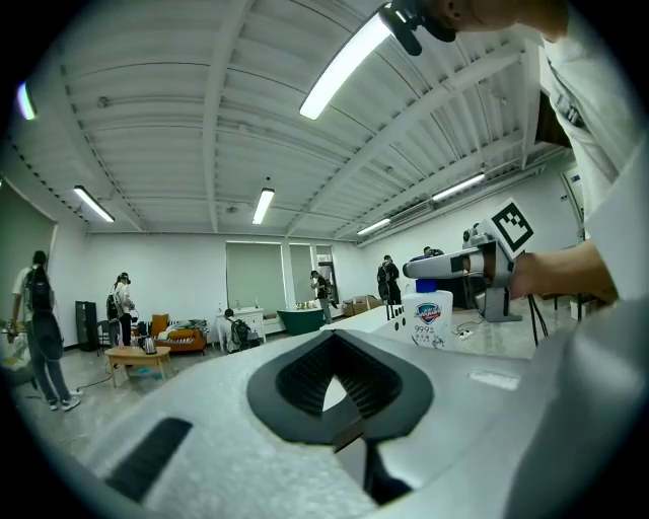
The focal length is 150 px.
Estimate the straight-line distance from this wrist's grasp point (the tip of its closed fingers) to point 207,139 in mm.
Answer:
2116

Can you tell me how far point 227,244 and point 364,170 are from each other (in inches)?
149.17

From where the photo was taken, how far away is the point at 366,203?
141.57 inches

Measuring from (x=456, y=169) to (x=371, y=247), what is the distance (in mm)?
3785

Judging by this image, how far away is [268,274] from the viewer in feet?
13.767

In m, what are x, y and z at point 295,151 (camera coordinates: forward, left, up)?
(1.859, 0.462, 1.467)

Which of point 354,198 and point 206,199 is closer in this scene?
point 206,199

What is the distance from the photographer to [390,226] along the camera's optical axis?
4.691 m

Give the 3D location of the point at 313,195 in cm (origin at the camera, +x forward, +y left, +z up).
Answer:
(298.5, 30.4, 125.8)

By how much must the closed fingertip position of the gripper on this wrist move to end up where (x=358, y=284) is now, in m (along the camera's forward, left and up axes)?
(5.638, -1.132, -1.015)

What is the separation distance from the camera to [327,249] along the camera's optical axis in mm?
5427

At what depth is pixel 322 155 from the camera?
200.6cm

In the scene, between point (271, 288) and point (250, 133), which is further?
point (271, 288)

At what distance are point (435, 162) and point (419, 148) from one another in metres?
0.615

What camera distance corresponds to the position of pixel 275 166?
2062 millimetres

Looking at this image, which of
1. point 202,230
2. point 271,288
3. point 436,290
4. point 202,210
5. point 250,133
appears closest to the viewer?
point 436,290

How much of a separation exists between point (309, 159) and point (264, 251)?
3044 mm

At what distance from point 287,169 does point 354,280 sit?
460.8 centimetres

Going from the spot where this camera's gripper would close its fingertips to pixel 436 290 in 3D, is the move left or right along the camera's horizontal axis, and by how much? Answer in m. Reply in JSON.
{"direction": "right", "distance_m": 0.161}

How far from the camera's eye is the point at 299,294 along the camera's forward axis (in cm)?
451.7

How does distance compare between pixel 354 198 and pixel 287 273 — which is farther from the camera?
pixel 287 273

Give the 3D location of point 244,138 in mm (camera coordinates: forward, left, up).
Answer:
(1461, 1031, 1458)

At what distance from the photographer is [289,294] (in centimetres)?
428.8

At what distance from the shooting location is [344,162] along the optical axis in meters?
2.213

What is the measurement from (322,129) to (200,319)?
172.78 inches

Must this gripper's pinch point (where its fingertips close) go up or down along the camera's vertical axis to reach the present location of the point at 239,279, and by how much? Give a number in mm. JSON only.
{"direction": "down", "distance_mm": 554}

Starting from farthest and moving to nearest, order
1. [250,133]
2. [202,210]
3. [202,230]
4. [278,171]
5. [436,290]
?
[202,230] → [202,210] → [278,171] → [250,133] → [436,290]
